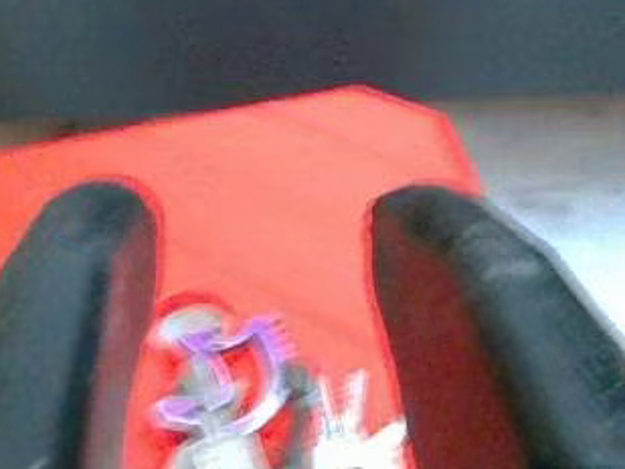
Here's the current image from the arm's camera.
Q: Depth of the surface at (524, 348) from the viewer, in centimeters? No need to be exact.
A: 6 centimeters
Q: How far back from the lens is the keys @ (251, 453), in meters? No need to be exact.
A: 0.29 meters
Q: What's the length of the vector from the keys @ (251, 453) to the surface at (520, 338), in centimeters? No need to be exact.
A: 24 centimeters
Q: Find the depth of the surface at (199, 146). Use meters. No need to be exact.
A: 0.43 meters
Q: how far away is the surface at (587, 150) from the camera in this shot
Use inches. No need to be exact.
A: 38 inches
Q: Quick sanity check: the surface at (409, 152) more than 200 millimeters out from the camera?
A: yes
